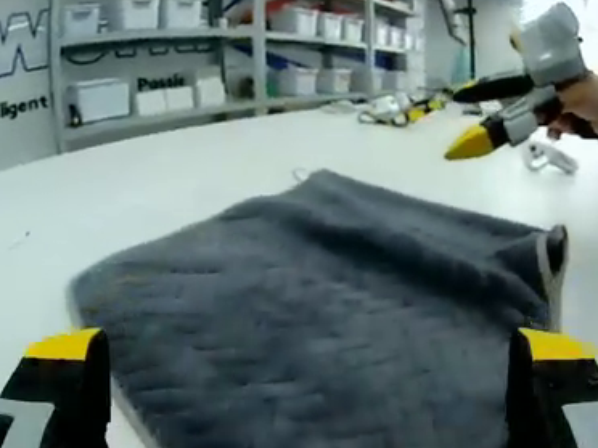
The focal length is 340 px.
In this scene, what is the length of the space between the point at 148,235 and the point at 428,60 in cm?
550.0

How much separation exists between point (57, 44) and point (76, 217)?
1.699 metres

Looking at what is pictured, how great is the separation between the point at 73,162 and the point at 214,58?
2324mm

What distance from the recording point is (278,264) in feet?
0.922

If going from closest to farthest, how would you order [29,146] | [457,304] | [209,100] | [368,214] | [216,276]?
[457,304]
[216,276]
[368,214]
[29,146]
[209,100]

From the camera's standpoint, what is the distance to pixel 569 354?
7.6 cm

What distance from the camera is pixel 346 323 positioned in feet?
0.705

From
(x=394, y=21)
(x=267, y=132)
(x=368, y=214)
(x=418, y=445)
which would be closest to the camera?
(x=418, y=445)

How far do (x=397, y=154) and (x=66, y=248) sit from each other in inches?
23.77

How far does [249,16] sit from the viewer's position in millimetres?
2567

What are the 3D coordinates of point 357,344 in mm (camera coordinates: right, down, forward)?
(35, 74, 197)

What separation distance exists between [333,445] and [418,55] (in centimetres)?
511.0

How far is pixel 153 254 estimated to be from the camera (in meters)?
0.291

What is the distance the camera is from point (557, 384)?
0.065 metres

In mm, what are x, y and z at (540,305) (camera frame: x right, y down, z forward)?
(168, 63, 191)

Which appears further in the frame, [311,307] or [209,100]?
[209,100]

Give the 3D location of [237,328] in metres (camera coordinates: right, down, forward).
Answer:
(-0.039, 0.067, 0.210)

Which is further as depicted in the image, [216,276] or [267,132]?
[267,132]

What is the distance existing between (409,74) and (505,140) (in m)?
4.537

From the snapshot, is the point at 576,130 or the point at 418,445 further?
the point at 576,130

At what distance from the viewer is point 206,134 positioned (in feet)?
3.053

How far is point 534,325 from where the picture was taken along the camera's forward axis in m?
0.184

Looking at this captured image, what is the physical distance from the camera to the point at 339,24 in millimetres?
2918
